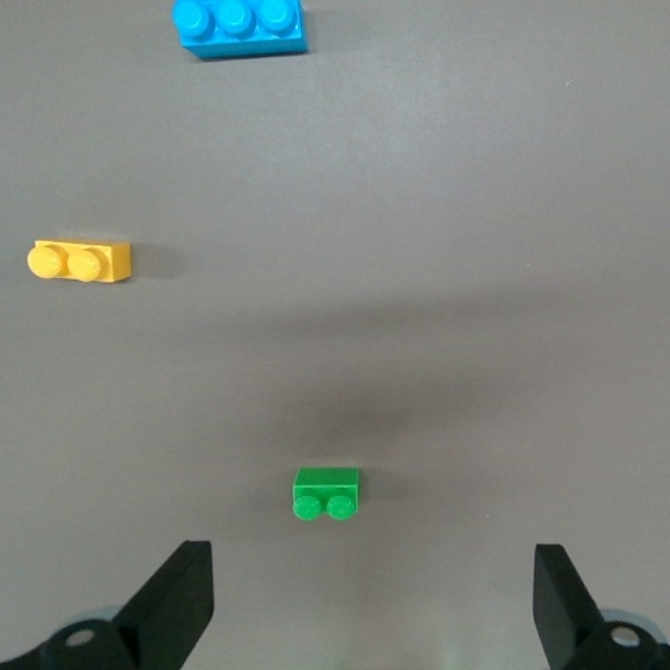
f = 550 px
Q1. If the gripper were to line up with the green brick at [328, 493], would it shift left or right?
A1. Left.

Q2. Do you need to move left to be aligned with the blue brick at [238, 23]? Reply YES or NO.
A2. YES.

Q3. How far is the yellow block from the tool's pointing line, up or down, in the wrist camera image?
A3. 109 millimetres up.

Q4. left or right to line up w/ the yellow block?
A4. Left.

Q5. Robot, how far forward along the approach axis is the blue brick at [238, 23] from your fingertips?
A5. 273 millimetres.

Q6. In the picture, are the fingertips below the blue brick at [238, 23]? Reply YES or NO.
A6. YES.

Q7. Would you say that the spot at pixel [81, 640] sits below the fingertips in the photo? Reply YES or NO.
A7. YES.

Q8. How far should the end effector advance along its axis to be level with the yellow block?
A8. 297 millimetres.

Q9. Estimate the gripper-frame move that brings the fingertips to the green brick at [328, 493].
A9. 72 millimetres left, then 115 millimetres down, then 373 millimetres forward.

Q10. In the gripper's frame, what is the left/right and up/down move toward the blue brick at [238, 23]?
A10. 119 millimetres left, then 284 millimetres up.

